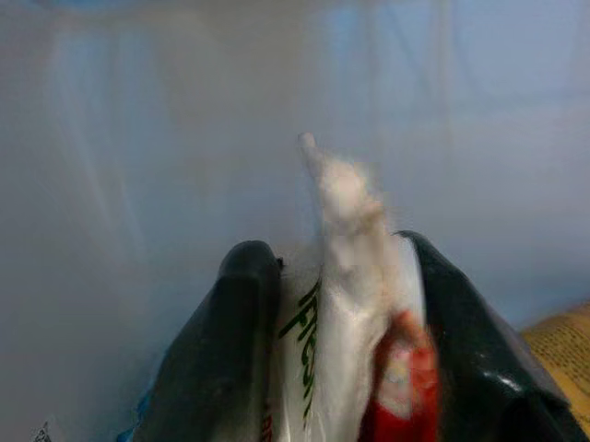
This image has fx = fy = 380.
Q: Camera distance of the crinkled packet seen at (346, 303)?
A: It's about 2.7 in away.
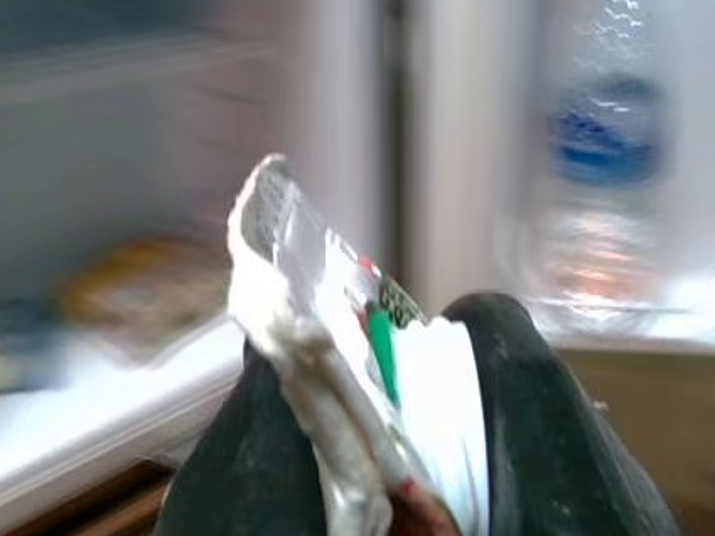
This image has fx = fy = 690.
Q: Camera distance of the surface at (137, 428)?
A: It's about 14.7 in away.
